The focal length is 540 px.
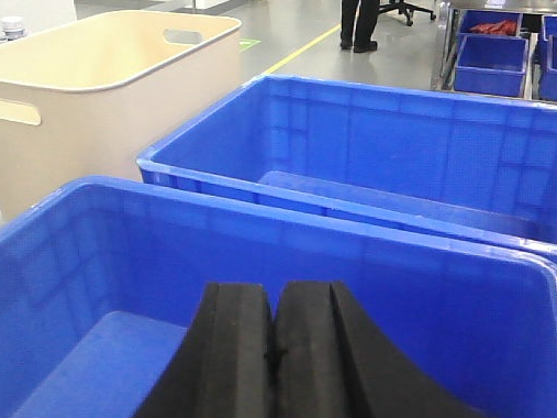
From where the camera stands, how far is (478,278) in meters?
0.413

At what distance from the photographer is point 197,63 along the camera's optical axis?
2.241 ft

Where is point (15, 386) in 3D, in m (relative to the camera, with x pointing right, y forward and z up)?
(-0.224, 0.471, -0.151)

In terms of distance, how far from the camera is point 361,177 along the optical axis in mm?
790

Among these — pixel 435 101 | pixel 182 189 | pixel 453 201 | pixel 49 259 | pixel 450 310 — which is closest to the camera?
pixel 450 310

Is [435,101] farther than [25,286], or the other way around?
[435,101]

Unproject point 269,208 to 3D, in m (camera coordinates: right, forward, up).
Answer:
(-0.008, 0.461, 0.001)

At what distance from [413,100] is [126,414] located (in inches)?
19.46

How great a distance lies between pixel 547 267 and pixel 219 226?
256mm

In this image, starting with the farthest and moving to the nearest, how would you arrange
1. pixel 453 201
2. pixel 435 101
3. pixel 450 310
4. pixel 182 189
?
pixel 453 201 > pixel 435 101 > pixel 182 189 > pixel 450 310

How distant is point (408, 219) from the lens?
0.450 metres

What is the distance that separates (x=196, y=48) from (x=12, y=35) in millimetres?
366

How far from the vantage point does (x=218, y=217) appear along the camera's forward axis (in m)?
0.471

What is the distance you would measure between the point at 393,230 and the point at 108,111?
32.5 centimetres

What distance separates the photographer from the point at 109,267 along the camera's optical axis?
54.5 centimetres

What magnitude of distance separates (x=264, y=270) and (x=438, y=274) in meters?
0.148

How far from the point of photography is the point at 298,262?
465 millimetres

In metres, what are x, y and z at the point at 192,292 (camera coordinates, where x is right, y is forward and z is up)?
(-0.083, 0.527, -0.080)

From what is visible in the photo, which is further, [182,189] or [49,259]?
[182,189]

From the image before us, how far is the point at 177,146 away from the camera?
23.56 inches

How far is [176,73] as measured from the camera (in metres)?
0.644

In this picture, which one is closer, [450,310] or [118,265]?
[450,310]

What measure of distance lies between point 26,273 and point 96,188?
0.310ft
